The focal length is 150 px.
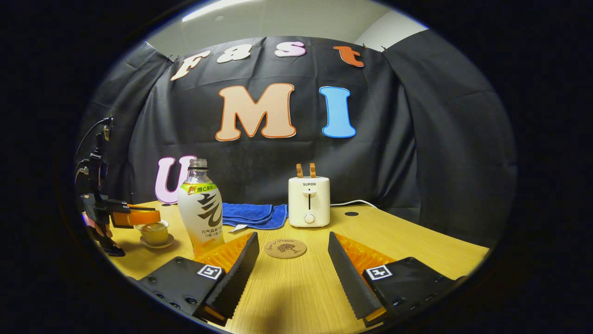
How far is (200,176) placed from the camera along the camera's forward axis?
171 millimetres

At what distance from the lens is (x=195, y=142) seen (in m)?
0.618

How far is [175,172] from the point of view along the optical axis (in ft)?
1.994

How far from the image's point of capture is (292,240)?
325 millimetres

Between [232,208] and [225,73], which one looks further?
[225,73]

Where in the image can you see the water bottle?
(200, 209)

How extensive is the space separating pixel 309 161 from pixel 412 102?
68.0cm

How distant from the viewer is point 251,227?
379 millimetres

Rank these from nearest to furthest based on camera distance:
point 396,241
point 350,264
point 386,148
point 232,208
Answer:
point 350,264, point 396,241, point 232,208, point 386,148

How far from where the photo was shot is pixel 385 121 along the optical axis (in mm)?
598

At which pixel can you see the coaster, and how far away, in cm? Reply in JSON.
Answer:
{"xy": [285, 248], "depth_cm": 28.0}

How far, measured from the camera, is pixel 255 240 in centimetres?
13.4

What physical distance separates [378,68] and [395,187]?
84.0 centimetres

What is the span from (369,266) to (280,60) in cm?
100.1

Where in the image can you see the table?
(417, 250)

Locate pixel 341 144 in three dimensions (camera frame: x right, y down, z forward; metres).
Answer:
(0.202, -0.131, 0.637)

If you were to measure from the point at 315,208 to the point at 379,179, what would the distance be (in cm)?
37.7

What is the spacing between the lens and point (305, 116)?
639 millimetres

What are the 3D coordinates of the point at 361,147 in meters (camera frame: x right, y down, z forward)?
(0.288, -0.114, 0.614)

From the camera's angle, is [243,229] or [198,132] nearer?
[243,229]
